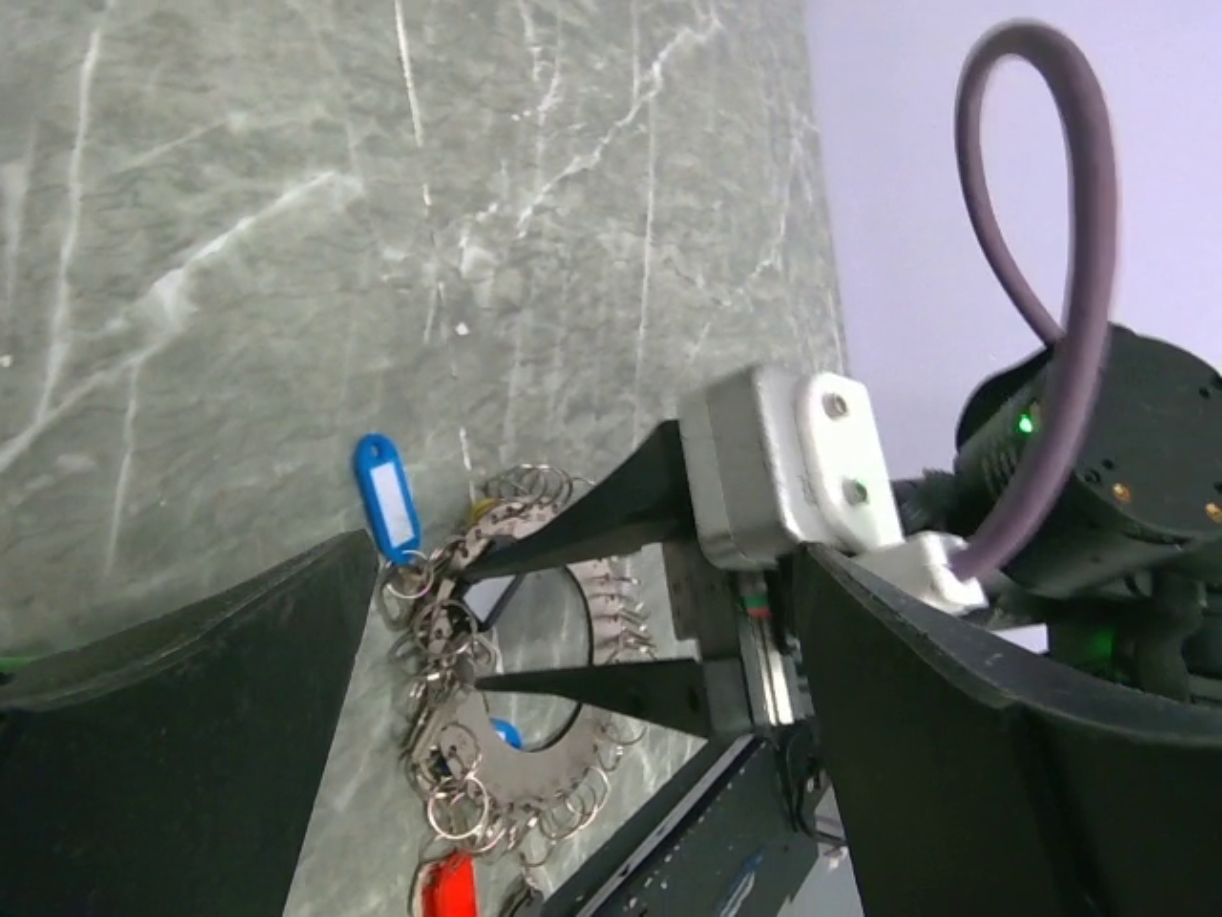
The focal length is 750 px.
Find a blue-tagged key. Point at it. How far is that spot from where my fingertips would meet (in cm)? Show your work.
Where the fingertips would meet: at (578, 552), depth ~ 14.9 cm
Blue-tagged key: at (379, 469), depth ~ 27.3 cm
Forward = object depth - fingertip depth = 27.3 - 14.9 = 12.4 cm
Right of the fingertips ~ -7.8 cm
Down from the fingertips ~ -1.6 cm
Straight-line distance = sqrt(forward**2 + right**2 + down**2) = sqrt(12.4**2 + (-7.8)**2 + (-1.6)**2) = 14.7 cm
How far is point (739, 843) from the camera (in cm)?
48.4
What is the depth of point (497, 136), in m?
0.351
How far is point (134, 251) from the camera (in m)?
0.212
